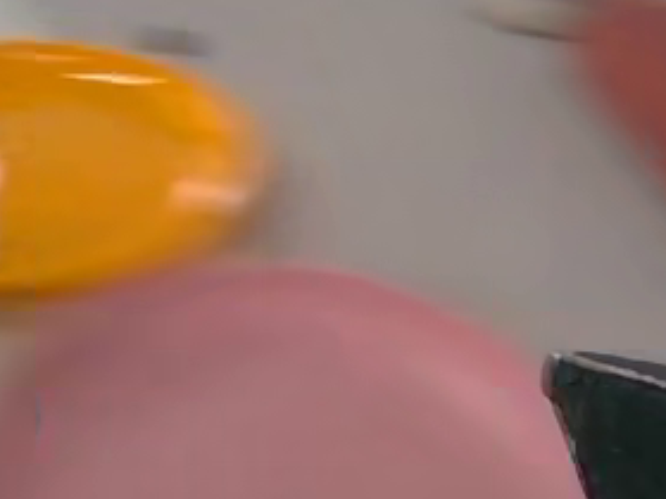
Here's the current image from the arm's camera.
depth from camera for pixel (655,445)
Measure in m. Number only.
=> 0.088
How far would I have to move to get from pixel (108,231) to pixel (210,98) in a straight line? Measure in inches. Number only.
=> 3.9
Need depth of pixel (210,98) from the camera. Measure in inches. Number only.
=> 17.4
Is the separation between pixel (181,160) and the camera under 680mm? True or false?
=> True
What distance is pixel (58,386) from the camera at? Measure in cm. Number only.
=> 29.3
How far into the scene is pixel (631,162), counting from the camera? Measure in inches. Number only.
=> 20.9
